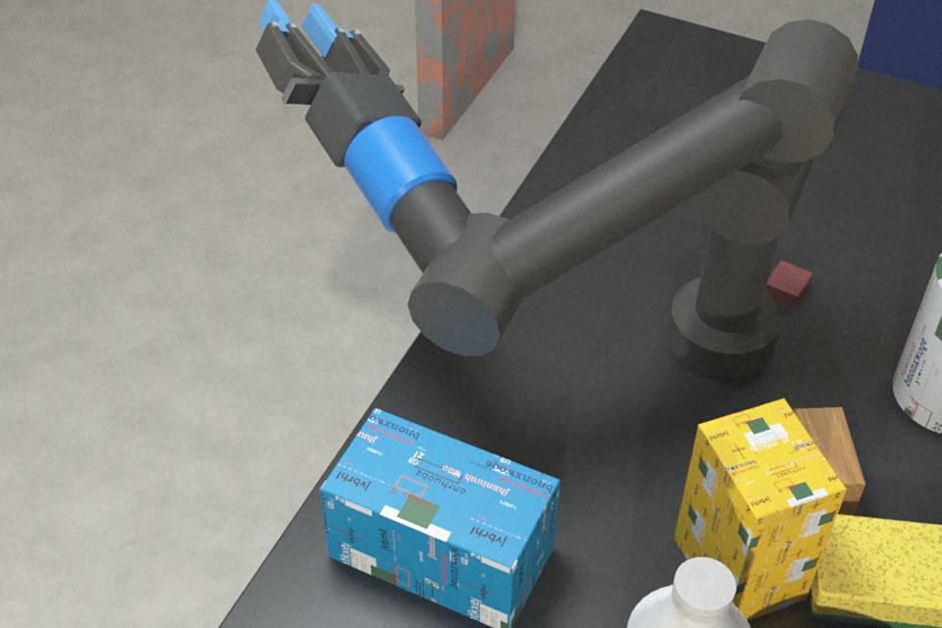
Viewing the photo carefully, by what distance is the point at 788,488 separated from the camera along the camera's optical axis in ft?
2.482

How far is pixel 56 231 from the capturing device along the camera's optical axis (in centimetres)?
204.6

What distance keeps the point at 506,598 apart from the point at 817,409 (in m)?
0.264

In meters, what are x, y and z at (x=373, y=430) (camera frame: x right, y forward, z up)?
(-0.063, 0.842, -0.075)

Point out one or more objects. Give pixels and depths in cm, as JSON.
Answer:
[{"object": "block", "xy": [788, 284], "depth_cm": 102.3}]

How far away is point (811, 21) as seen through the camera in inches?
32.30

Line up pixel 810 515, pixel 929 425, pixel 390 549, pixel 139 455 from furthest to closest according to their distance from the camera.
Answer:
1. pixel 139 455
2. pixel 929 425
3. pixel 390 549
4. pixel 810 515

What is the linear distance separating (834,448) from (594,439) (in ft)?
0.544

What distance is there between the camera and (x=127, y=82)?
230.3cm

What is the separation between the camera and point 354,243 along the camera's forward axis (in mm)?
2031

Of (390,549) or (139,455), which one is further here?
(139,455)

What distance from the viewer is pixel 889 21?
2203 mm

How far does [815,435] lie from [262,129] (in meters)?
1.506

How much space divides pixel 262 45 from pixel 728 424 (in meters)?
0.410

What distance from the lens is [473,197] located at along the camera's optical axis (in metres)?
2.105

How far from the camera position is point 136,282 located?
6.468 ft

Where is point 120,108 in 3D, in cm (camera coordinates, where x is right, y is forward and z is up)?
(-60.2, 225.4, 35.3)

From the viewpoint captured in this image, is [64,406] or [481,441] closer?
[481,441]
